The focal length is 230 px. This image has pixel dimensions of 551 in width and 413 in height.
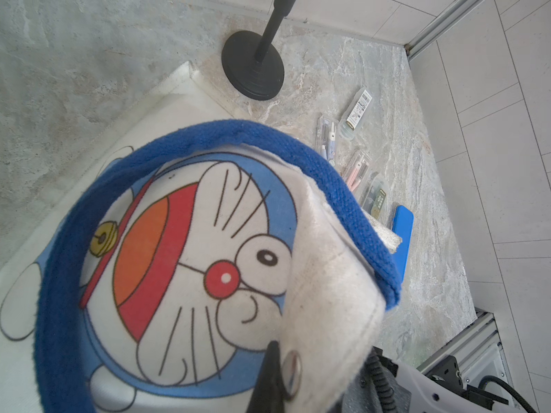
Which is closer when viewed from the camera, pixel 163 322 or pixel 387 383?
pixel 163 322

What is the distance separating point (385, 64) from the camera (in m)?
0.58

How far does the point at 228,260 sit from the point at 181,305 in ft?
0.11

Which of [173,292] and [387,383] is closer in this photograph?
[173,292]

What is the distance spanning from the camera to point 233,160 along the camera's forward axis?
14.2cm

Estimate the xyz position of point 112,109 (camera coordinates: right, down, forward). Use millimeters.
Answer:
(-213, -119, 311)

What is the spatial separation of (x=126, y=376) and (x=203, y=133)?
13.5cm

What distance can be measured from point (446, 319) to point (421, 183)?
0.30 metres

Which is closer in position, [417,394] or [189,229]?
[189,229]

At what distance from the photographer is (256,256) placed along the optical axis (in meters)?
0.13

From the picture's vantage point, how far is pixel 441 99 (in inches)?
24.05

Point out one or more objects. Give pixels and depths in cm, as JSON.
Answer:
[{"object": "metal snap", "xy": [291, 365], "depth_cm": 8.1}]

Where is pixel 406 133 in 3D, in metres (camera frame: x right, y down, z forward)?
(0.326, -0.169, 0.574)

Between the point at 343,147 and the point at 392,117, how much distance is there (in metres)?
0.19

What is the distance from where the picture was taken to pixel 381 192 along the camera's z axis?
48.2 cm

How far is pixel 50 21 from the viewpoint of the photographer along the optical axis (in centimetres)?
30.0

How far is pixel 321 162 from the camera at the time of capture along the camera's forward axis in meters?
0.13

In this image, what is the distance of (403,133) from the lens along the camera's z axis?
571mm
